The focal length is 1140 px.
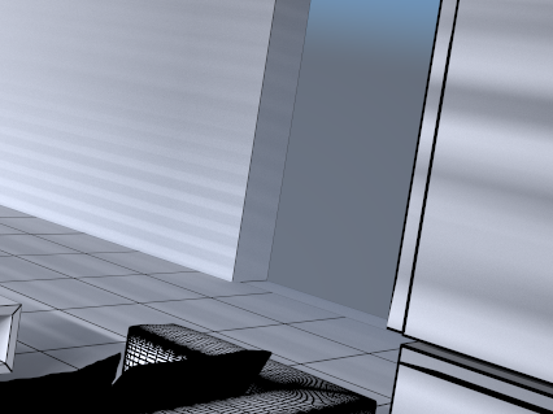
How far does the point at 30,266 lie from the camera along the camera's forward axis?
715 cm

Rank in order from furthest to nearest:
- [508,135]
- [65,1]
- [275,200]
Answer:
1. [65,1]
2. [275,200]
3. [508,135]

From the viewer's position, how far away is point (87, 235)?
28.1 ft

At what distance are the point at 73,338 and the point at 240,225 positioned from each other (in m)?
2.20

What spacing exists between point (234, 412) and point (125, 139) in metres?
5.47

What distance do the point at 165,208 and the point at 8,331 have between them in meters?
3.60

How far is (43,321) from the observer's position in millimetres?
5889

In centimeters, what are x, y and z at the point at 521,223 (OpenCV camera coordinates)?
(26, 2, 125)

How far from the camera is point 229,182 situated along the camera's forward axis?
25.3 ft

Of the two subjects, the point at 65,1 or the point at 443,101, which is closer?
the point at 443,101

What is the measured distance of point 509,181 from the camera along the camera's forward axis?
126 centimetres

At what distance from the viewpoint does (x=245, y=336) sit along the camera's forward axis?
20.6ft

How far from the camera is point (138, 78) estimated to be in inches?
327

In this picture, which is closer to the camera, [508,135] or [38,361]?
[508,135]

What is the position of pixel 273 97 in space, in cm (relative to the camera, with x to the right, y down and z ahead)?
(-2, -73, 764)

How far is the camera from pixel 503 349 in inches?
50.0

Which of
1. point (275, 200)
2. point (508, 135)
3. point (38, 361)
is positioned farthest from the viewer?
point (275, 200)

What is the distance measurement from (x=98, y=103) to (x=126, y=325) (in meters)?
2.91

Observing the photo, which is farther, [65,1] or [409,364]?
[65,1]

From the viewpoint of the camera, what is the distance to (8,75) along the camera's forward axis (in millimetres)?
9282

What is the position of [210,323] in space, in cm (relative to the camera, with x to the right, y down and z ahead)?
(-37, 65, 644)

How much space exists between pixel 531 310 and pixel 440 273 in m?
0.12

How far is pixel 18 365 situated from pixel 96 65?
395 cm
